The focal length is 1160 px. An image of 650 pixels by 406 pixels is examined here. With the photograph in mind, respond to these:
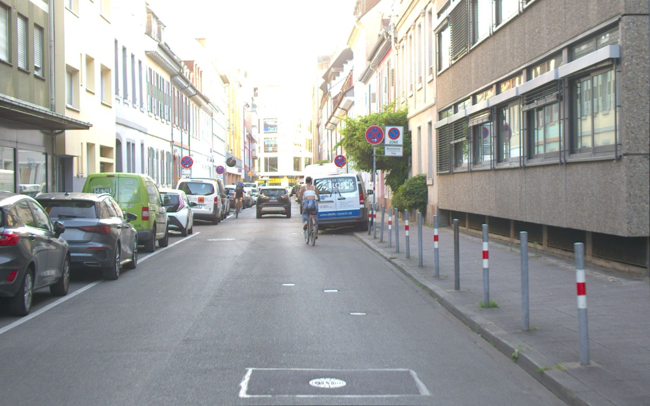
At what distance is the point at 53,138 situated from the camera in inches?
1314

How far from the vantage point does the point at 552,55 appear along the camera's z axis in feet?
69.6

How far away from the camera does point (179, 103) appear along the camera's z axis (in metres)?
65.7

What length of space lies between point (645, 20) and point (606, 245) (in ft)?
15.0

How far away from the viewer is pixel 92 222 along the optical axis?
1838cm

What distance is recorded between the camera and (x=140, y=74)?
49.8 meters

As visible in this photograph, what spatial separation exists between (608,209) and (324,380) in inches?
367

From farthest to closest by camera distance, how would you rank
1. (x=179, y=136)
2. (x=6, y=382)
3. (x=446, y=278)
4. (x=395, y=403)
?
(x=179, y=136) → (x=446, y=278) → (x=6, y=382) → (x=395, y=403)

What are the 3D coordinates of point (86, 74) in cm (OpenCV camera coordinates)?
(-729, -380, 3580)

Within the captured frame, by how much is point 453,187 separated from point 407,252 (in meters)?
10.8

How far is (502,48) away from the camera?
1051 inches

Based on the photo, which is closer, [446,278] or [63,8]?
[446,278]

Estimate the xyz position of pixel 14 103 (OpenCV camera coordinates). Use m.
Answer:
(-6.20, -1.90, 23.28)

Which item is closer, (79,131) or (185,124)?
(79,131)

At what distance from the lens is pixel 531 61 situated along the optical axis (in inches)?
918

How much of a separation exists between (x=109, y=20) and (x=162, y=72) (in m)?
17.0

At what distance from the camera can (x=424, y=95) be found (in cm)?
4382

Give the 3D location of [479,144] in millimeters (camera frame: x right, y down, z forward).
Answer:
(4002, -1374, 29683)

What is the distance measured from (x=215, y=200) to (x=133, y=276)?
2812 centimetres

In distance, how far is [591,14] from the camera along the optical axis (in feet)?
60.3

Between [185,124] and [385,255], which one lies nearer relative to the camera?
[385,255]

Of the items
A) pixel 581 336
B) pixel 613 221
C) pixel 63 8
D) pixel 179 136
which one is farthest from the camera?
pixel 179 136

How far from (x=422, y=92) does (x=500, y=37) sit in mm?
18346
